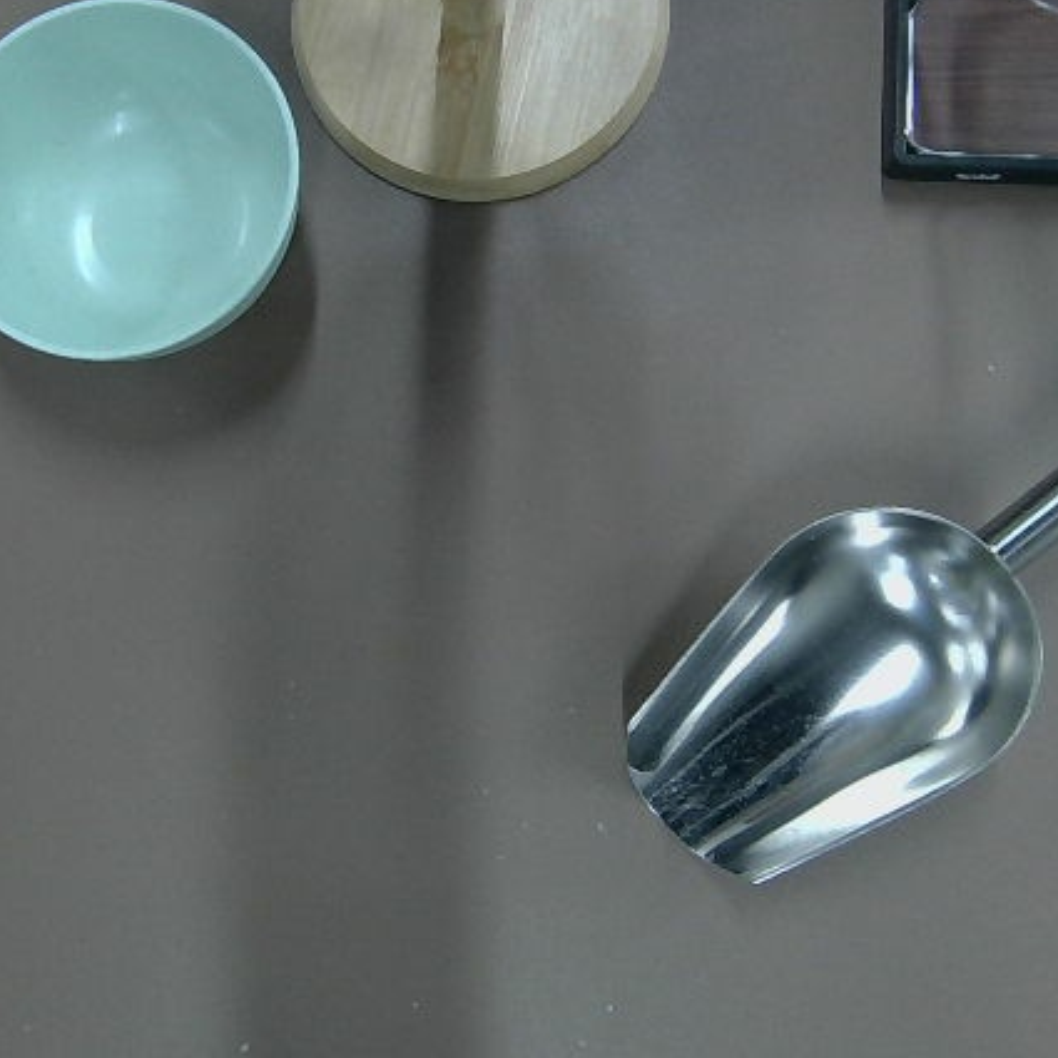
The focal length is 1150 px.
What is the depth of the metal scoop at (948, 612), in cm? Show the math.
Real size ≈ 8.4 cm
Endpoints: (897, 509), (1012, 741)
Apparent size = √((1012 - 897)² + (741 - 509)²) = 259 px
Depth = focal length · real size / apparent size = 1150 · 8.4 / 259 = 37.3 cm
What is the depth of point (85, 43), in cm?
42.9
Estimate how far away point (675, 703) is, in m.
0.407
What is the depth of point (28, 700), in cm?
44.2
